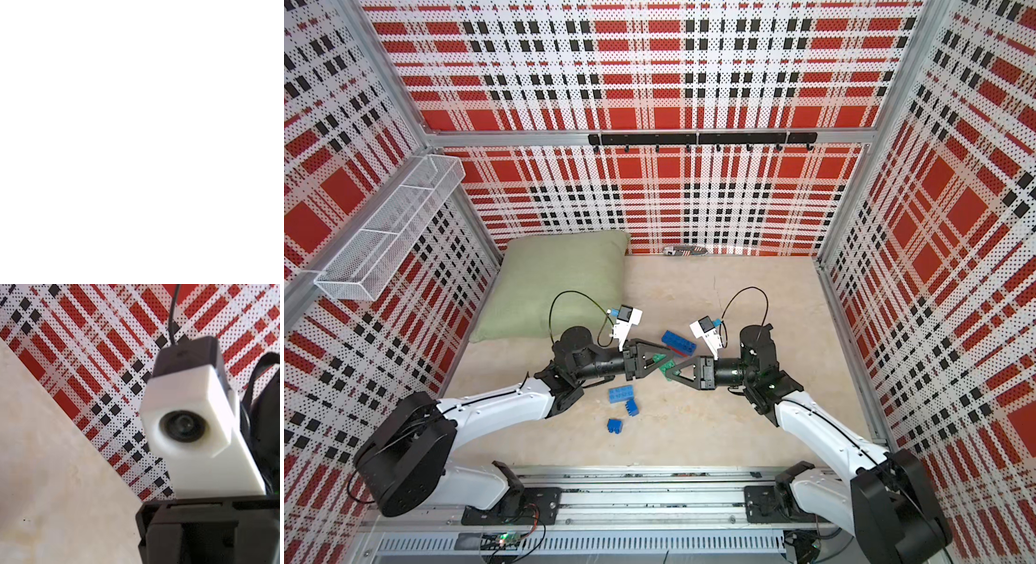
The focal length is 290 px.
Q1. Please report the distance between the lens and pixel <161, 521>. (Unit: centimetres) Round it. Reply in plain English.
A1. From the look of it, pixel <161, 521> is 16 cm from the camera.

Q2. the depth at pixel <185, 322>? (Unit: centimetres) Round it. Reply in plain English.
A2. The camera's distance to pixel <185, 322> comes out to 61 cm.

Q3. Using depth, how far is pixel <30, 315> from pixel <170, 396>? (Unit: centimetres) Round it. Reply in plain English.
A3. The vector from pixel <30, 315> to pixel <170, 396> has a length of 63 cm.

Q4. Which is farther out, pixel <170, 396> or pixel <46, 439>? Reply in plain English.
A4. In terms of distance to the camera, between pixel <170, 396> and pixel <46, 439> the larger belongs to pixel <46, 439>.

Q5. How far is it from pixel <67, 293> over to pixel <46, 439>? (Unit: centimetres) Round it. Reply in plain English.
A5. Measured point to point, pixel <67, 293> and pixel <46, 439> are 31 cm apart.

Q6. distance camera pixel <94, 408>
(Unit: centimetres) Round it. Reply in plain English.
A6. Pixel <94, 408> sits 69 cm from the camera.

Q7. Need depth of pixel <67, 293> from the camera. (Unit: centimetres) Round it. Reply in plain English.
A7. Pixel <67, 293> appears at a camera distance of 64 cm.

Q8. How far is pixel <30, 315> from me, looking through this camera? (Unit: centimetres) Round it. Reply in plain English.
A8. Pixel <30, 315> is at a depth of 67 cm.

